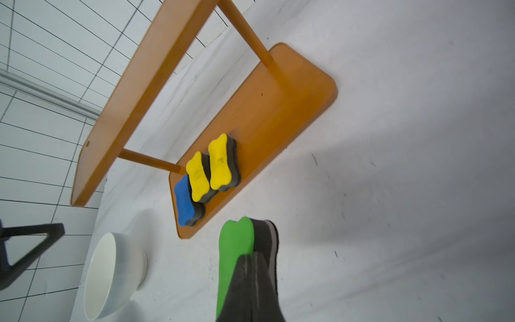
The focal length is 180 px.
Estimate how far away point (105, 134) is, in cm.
19.6
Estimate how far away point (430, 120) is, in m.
0.14
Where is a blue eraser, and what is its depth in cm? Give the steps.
Position in the image: (190, 209)
Edge pixels: (186, 175), (192, 225)
Size in pixels = sqrt((192 - 186)^2 + (225 - 175)^2) = 50 px
True size ≈ 7.3 cm
Distance = focal length * true size / size in pixels = 180 * 7.3 / 50 = 26.3 cm
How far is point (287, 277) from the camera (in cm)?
17.9
